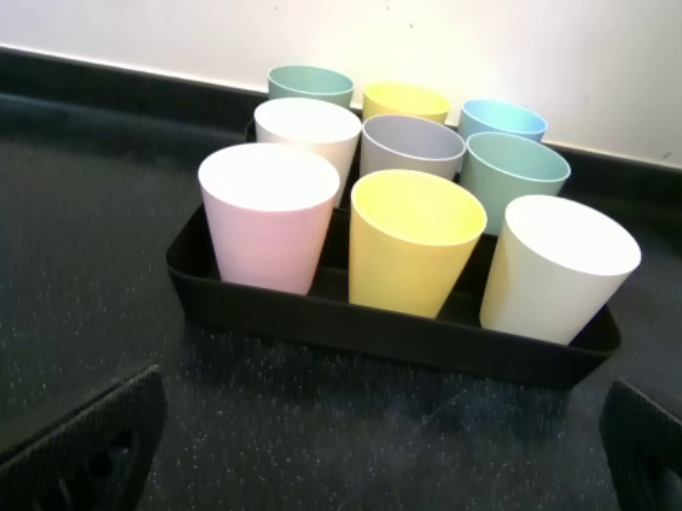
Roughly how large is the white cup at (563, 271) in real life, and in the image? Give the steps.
Physical span ≈ 8.7 cm
Edge pixels: (546, 342), (580, 204)
Apparent span = √((580 - 546)² + (342 - 204)²) = 142 px
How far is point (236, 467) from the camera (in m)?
0.210
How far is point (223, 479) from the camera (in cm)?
20.5
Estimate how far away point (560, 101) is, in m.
0.454
